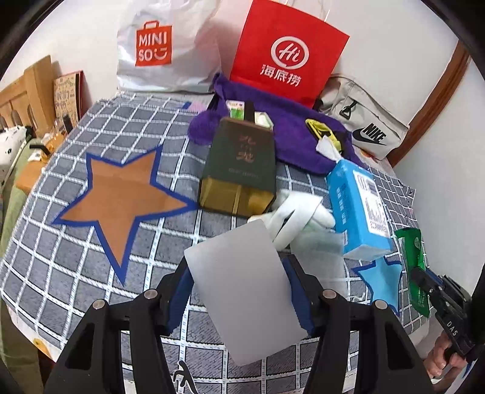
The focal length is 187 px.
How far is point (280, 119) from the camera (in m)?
0.382
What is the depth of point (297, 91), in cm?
37.6
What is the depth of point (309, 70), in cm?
32.0
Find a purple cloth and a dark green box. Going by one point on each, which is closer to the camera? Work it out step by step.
Purple cloth: at (288, 131), depth ≈ 36.3 cm
Dark green box: at (242, 170), depth ≈ 18.8 cm
Comparison: 18.8 < 36.3
Answer: dark green box
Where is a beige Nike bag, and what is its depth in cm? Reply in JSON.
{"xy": [364, 121], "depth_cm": 38.8}
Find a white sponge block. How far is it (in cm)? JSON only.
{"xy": [245, 291], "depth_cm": 9.5}
